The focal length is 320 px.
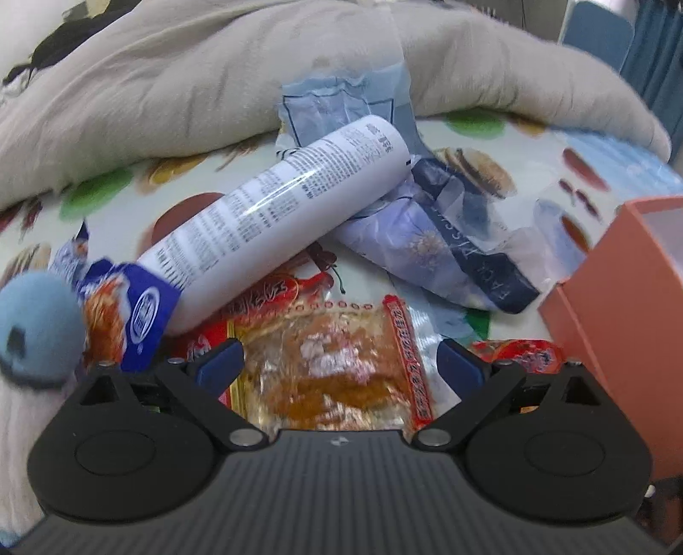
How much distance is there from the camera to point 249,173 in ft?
0.971

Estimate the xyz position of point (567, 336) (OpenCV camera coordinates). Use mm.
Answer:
(165, 50, 186)

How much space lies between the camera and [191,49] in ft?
0.914

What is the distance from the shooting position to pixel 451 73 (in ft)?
1.115

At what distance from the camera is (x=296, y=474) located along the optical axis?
0.050 m

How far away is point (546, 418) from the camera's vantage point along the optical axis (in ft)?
0.194

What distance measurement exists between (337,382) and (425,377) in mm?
51

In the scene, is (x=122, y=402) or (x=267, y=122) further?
(x=267, y=122)

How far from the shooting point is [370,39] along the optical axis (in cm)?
26.6

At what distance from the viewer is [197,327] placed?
0.644ft

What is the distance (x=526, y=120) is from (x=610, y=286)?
1.248ft

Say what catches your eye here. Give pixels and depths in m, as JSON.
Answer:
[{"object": "crumpled blue facial-tissue wrapper", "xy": [448, 248], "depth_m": 0.188}]

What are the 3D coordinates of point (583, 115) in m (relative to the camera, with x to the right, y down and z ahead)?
(0.409, -0.258, 0.377)

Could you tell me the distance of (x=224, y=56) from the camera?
27.3 centimetres

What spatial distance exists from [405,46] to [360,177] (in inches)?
8.88

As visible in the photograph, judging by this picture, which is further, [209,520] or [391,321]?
[391,321]

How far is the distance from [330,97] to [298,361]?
0.226 m

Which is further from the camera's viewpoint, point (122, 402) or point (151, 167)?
point (151, 167)
